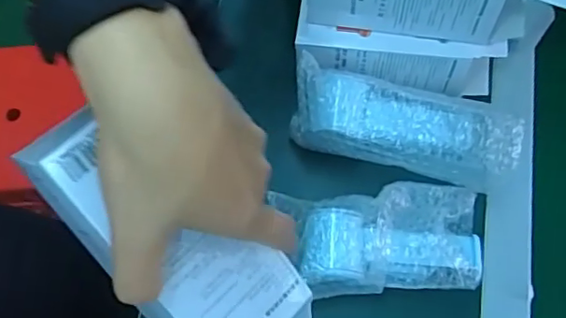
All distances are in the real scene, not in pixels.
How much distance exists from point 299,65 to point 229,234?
262 mm

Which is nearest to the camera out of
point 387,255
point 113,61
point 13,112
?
point 113,61

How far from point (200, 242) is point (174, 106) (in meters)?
0.097

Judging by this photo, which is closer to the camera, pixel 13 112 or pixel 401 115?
pixel 401 115

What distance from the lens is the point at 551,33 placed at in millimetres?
1234

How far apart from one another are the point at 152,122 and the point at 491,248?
377mm

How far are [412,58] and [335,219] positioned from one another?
170 mm

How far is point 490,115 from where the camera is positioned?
48.9 centimetres

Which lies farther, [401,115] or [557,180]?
[557,180]

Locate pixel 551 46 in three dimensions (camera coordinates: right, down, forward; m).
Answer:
(0.600, -0.252, 1.254)

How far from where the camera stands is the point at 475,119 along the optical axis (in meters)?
0.488

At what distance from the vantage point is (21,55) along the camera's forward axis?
3.191ft

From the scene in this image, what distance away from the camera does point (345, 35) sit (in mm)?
520

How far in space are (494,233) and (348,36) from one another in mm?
222

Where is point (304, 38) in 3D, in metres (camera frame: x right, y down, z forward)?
(0.021, -0.113, 0.530)

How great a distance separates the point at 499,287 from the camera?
50.1cm

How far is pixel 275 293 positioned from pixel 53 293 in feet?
1.202

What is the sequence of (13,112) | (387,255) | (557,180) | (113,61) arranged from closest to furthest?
(113,61), (387,255), (13,112), (557,180)

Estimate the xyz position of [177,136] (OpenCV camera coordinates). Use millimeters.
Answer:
(-45, -10, 238)

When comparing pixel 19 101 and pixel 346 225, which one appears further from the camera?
pixel 19 101

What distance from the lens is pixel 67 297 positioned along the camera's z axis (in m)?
0.604

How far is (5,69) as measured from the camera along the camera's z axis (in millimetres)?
961

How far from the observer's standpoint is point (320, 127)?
1.655ft
